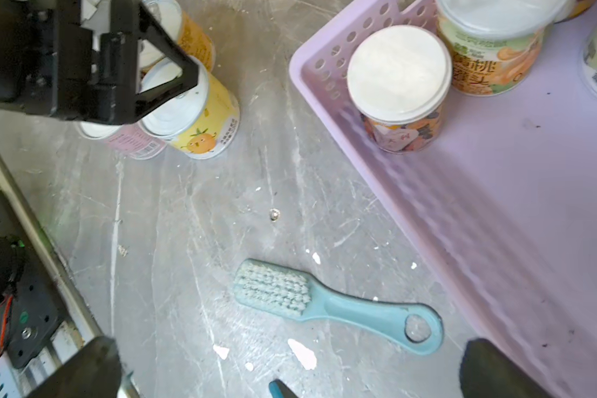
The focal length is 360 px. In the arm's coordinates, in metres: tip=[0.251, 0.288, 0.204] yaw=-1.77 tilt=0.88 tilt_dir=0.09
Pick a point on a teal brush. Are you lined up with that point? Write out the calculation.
Teal brush: at (315, 299)
Going straight down, the gripper lands at: (369, 320)
Gap right in the image ≈ -0.040 m
Gap up in the image ≈ 0.012 m
Image right, in the arm's axes = (cos(yaw), sin(yaw)) = (cos(-1.77), sin(-1.77)) = (-0.198, -0.980)
Image up, in the arm's axes = (-sin(yaw), cos(yaw)) = (0.980, -0.198)
Move = gap right · image right + gap up · image up = -0.040 · (-0.198, -0.980) + 0.012 · (0.980, -0.198) = (0.020, 0.037) m
Target = tip + move = (0.251, 0.288) + (0.020, 0.037) = (0.271, 0.325) m
Length of the move = √(0.020² + 0.037²) = 0.042 m
Lined up (within 0.02 m)? 0.042 ≥ 0.02, so no
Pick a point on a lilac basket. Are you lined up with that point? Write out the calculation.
Lilac basket: at (596, 216)
Going straight down, the gripper lands at: (369, 320)
Gap right in the image ≈ 0.153 m
Gap up in the image ≈ 0.062 m
Image right, in the arm's axes = (cos(yaw), sin(yaw)) = (cos(-1.77), sin(-1.77)) = (-0.198, -0.980)
Image up, in the arm's axes = (-sin(yaw), cos(yaw)) = (0.980, -0.198)
Move = gap right · image right + gap up · image up = 0.153 · (-0.198, -0.980) + 0.062 · (0.980, -0.198) = (0.030, -0.162) m
Target = tip + move = (0.251, 0.288) + (0.030, -0.162) = (0.281, 0.126) m
Length of the move = √(0.030² + (-0.162)²) = 0.165 m
Lined up (within 0.02 m)? 0.165 ≥ 0.02, so no
